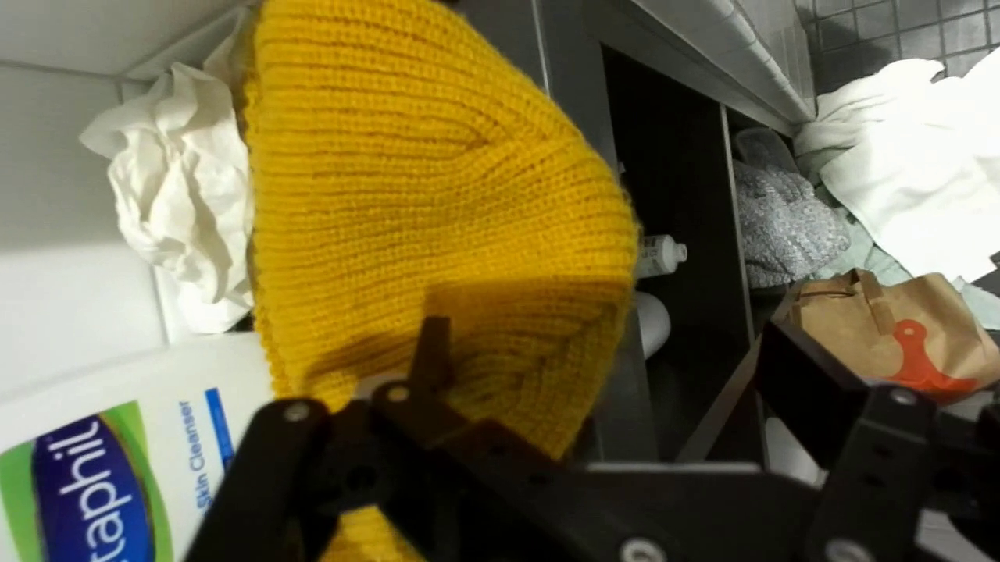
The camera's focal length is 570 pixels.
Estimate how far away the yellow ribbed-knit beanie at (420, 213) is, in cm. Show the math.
Physical size ≈ 12.3 cm
Opposite edges: (253, 177), (634, 259)
Size in pixels = √((634 − 253)² + (259 − 177)²) = 390 px
Distance = focal length × physical size / size in pixels = 570 × 12.3 / 390 = 18.0 cm
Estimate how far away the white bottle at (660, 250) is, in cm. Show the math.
Physical size ≈ 3.0 cm
Opposite edges: (659, 236), (662, 274)
Size in pixels = √((662 − 659)² + (274 − 236)²) = 38 px
Distance = focal length × physical size / size in pixels = 570 × 3.0 / 38 = 45.0 cm
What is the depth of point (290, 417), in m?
0.104
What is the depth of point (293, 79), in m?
0.164
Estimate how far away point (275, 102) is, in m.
0.169
